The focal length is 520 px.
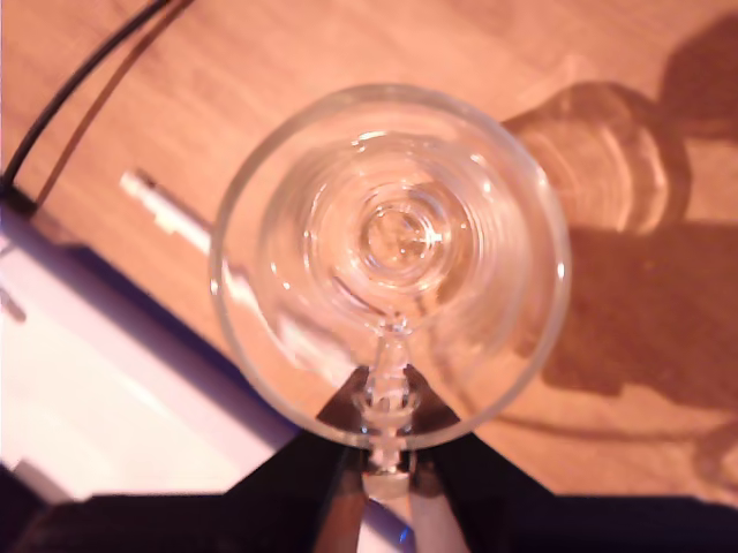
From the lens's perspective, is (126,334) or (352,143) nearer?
(352,143)

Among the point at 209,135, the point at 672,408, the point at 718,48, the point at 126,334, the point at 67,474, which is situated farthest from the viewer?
the point at 67,474

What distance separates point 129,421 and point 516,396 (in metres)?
0.199

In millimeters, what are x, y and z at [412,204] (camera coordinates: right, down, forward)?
(14, -28, 206)

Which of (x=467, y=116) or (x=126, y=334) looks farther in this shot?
(x=126, y=334)

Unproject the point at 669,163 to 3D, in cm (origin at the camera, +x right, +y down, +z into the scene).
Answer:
(9.6, -3.7, 17.3)

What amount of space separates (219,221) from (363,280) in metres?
0.069

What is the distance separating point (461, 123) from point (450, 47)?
0.026 m

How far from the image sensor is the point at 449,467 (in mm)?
86

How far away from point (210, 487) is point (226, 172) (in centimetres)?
16.6

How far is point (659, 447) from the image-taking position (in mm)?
200

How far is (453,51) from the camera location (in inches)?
7.20

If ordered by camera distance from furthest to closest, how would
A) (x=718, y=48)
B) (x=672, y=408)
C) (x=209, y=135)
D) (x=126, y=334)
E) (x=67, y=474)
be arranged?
(x=67, y=474) > (x=126, y=334) > (x=209, y=135) > (x=672, y=408) > (x=718, y=48)

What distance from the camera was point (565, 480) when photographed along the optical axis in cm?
21.5

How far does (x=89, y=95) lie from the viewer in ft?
0.758

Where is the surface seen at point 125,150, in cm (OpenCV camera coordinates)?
(-11.1, -5.6, 23.3)

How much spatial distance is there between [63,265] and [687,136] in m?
0.280

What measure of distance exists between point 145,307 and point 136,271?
20mm

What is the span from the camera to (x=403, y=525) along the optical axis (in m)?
0.267

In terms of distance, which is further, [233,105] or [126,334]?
[126,334]

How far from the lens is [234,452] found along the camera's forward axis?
0.268 metres

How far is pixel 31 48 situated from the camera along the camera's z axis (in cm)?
23.3

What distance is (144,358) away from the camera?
0.880 ft
